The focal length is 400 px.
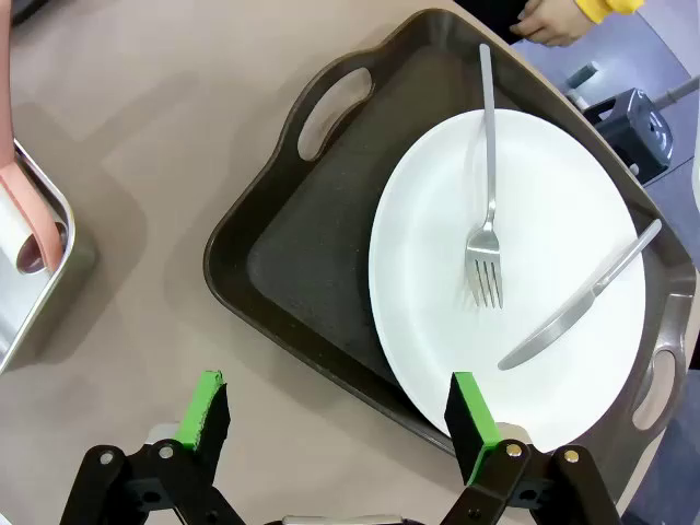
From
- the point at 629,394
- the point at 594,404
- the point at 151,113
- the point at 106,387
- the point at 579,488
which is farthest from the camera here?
the point at 629,394

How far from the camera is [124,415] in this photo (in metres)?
0.211

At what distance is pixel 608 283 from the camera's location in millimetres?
277

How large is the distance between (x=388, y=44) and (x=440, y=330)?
0.204 m

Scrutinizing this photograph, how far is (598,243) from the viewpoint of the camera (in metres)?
0.293

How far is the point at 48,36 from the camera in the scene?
222mm

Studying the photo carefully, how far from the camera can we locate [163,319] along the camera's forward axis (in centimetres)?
22.4

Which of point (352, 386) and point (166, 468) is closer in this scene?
point (166, 468)

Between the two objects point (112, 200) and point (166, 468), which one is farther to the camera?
point (112, 200)

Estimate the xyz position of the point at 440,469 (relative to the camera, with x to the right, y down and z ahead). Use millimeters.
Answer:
(61, 139, 247)

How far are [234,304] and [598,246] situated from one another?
0.289 metres

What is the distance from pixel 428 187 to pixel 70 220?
0.216m

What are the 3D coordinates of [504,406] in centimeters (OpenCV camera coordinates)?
(10.7, 9.6, 25.3)

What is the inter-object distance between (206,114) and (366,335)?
0.183m

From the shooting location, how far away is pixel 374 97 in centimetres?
26.9

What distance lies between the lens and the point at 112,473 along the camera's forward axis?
0.078m

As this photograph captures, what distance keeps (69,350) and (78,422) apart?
4.8 centimetres

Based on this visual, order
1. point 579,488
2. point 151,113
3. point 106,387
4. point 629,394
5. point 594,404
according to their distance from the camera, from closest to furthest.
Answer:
point 579,488, point 106,387, point 151,113, point 594,404, point 629,394

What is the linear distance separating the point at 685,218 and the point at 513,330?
81.50 inches

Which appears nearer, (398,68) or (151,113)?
(151,113)

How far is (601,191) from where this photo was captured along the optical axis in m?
0.292

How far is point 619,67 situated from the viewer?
1.541 m

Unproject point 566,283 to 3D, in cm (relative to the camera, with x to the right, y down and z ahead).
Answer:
(16.9, 1.1, 28.1)
